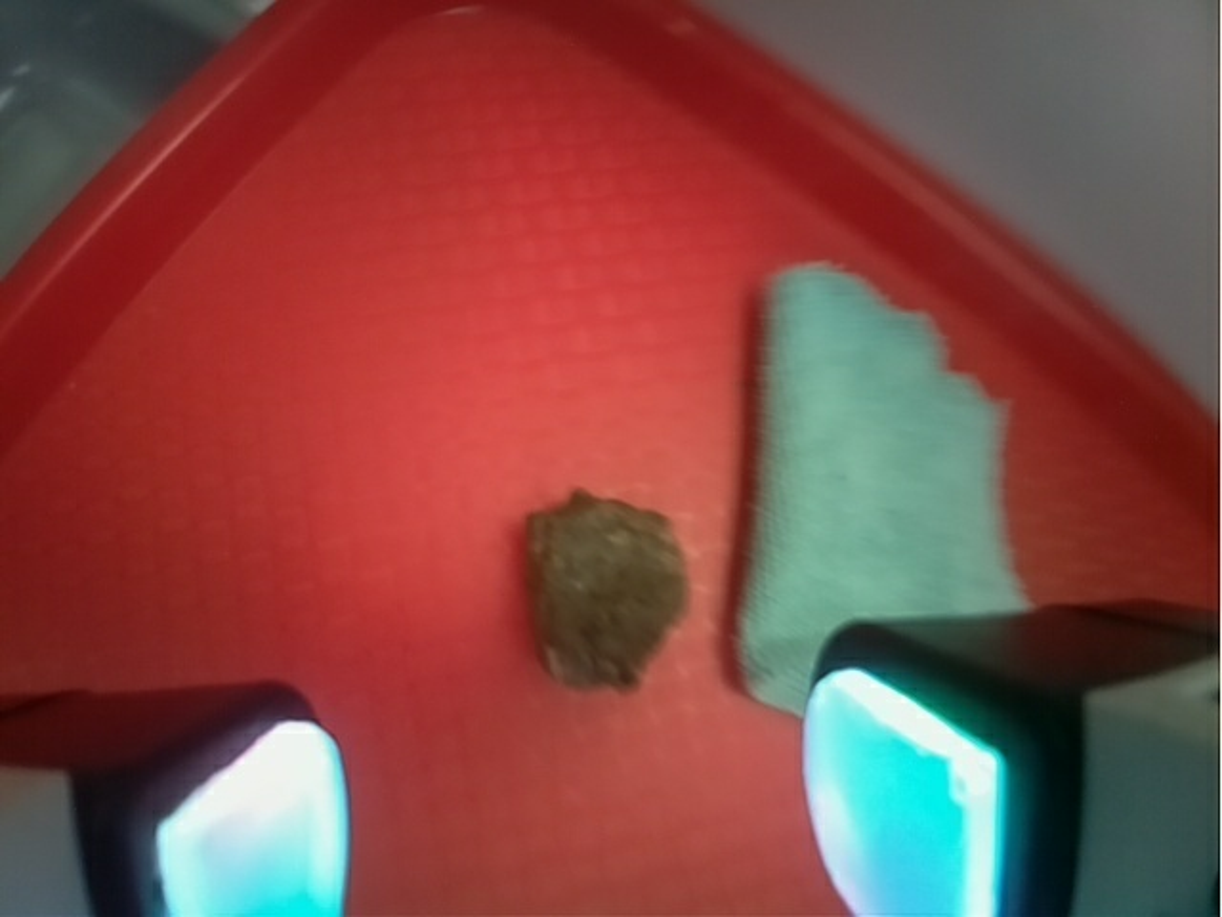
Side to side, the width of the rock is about 3 centimetres.
